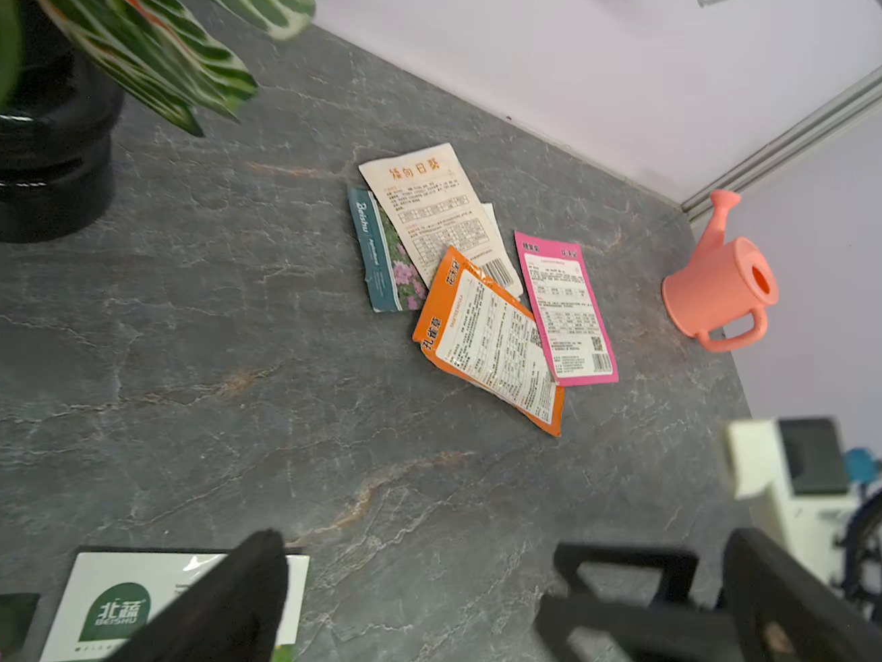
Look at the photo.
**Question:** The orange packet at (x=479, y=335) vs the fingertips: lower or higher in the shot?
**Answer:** Higher.

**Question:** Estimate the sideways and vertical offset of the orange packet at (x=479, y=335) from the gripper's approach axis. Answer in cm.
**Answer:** Left: 1.5 centimeters, down: 13.3 centimeters.

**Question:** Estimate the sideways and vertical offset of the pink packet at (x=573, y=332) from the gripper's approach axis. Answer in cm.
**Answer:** Right: 8.9 centimeters, down: 17.7 centimeters.

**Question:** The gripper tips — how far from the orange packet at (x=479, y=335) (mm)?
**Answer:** About 334 millimeters.

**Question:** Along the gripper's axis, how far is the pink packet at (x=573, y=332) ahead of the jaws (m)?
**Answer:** About 0.385 meters.

